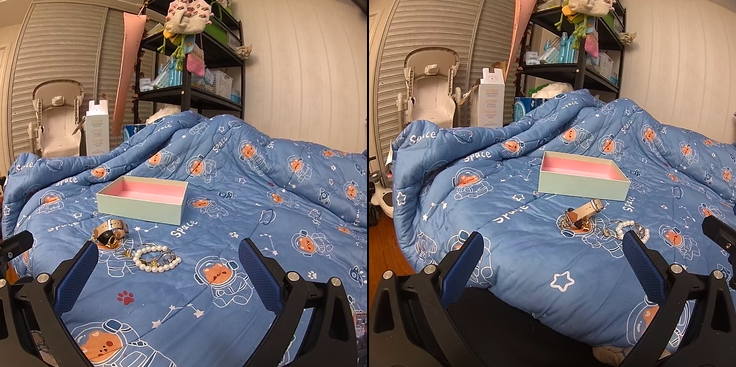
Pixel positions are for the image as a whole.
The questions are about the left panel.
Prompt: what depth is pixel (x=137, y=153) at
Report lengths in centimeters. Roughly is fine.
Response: 59 centimeters

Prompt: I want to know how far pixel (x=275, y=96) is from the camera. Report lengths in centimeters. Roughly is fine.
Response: 119 centimeters

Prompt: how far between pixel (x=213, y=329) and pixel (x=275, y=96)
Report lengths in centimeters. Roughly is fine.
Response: 156 centimeters

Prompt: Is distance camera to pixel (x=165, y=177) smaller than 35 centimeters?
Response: no

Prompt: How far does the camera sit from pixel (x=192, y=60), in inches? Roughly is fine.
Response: 30 inches

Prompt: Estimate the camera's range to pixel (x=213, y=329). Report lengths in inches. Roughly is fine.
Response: 6 inches

